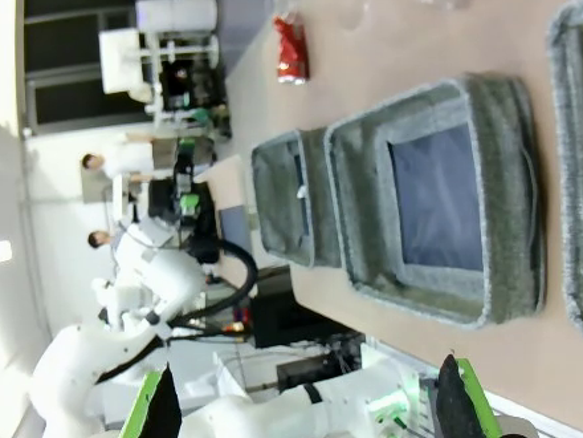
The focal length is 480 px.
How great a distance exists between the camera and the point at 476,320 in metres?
0.403

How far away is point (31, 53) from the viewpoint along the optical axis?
16.908ft

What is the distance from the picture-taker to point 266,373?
3061mm

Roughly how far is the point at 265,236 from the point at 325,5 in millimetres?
463

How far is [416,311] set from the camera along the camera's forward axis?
49.4cm

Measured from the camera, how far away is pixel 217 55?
15.708ft

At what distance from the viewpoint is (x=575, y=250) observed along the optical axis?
29.2 cm

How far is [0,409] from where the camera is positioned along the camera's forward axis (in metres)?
3.053

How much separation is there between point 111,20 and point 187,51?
1.571 metres

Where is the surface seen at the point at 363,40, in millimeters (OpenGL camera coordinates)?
(105, 255, -663)

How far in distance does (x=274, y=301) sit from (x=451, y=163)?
1.513 metres

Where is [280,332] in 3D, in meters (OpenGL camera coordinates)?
(-0.044, -0.465, -1.969)

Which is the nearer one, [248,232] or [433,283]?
[433,283]

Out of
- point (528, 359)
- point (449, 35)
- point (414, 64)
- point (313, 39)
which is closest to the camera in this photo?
point (528, 359)

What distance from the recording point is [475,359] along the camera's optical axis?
1.697 feet

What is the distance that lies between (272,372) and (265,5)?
2.529 metres

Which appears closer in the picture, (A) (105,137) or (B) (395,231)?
(B) (395,231)

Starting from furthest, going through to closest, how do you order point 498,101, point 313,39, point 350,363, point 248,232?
point 350,363 > point 248,232 > point 313,39 > point 498,101

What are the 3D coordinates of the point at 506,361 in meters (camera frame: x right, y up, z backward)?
(0.229, -0.146, -0.465)

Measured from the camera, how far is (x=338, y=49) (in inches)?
29.01

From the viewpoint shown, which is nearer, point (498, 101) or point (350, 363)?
point (498, 101)

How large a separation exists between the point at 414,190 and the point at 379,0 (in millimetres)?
257

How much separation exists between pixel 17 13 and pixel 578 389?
6.442 meters
